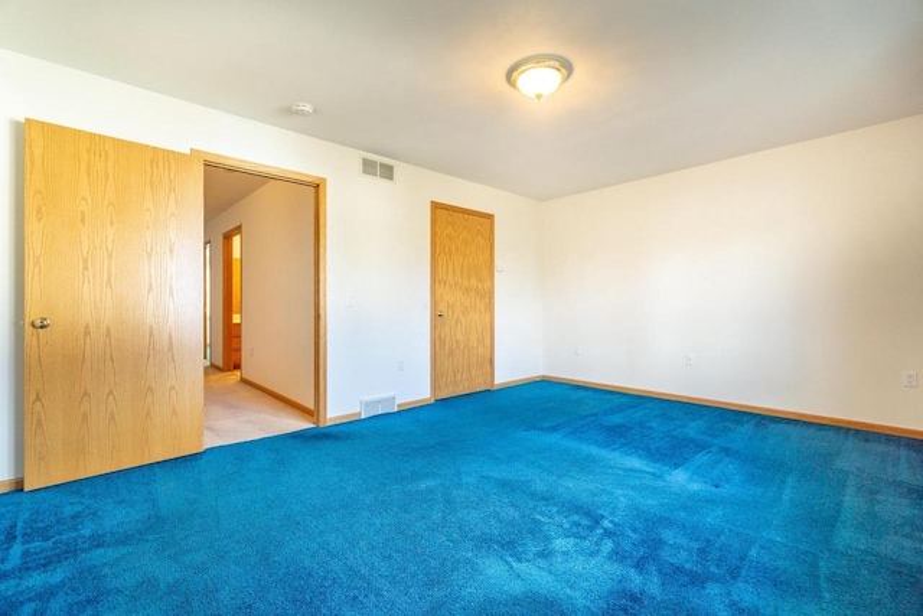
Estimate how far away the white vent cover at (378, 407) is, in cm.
410.2
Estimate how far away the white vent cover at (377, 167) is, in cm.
411.9
